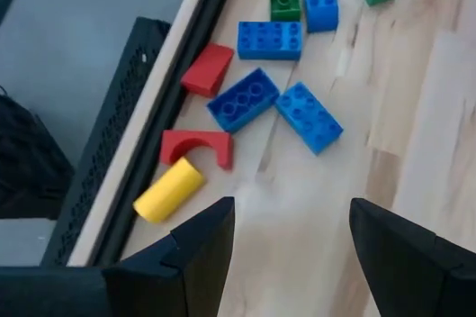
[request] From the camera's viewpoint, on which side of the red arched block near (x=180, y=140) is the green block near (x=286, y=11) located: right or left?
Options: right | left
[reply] right
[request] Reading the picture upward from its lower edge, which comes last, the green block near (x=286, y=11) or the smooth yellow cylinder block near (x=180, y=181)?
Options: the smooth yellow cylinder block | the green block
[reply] the green block
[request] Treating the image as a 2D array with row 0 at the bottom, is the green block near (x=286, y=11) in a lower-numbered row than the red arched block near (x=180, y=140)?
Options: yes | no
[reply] no
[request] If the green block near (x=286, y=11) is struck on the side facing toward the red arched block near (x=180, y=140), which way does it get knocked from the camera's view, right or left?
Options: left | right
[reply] right
